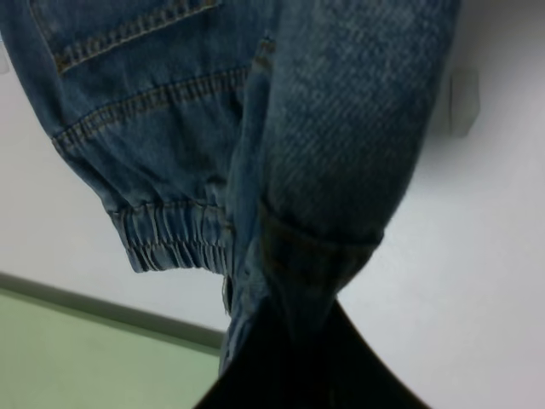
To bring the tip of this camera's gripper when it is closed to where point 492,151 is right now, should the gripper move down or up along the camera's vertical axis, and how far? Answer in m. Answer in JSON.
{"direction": "up", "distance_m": 0.056}

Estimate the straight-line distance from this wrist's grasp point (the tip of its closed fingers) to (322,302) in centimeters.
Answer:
2.6

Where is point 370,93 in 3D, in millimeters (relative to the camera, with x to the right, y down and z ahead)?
(16, -20, 90)

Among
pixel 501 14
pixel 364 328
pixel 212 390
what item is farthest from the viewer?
pixel 364 328

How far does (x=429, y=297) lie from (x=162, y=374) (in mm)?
179

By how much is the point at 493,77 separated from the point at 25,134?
0.272 metres

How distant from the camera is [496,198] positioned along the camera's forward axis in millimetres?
244

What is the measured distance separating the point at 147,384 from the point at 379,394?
0.960ft

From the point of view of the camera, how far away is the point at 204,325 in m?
0.319

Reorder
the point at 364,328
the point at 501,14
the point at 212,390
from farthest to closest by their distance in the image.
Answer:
the point at 364,328 > the point at 501,14 > the point at 212,390

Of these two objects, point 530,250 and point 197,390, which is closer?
point 530,250

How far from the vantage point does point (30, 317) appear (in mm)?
366

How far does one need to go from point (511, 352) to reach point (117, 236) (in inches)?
9.16

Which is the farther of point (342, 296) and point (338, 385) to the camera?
point (342, 296)

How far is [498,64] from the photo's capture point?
0.229m

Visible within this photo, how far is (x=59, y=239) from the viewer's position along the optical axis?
343mm

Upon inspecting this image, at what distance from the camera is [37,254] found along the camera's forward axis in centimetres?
35.3

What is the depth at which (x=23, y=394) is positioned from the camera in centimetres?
38.8

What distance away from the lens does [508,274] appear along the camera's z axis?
250mm

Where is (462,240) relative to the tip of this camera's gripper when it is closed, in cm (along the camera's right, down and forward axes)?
(8.8, -1.4, 13.0)

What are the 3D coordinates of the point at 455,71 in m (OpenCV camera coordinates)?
(0.081, -0.062, 0.236)

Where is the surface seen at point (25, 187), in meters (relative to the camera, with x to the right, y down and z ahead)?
(-0.165, -0.013, 0.342)

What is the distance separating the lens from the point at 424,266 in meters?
0.264

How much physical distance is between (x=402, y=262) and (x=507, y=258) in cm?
4.9

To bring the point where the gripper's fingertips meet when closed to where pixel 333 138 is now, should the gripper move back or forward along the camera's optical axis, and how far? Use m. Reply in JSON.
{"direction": "back", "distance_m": 0.033}

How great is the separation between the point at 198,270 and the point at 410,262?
0.410 feet

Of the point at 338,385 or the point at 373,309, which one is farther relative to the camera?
the point at 373,309
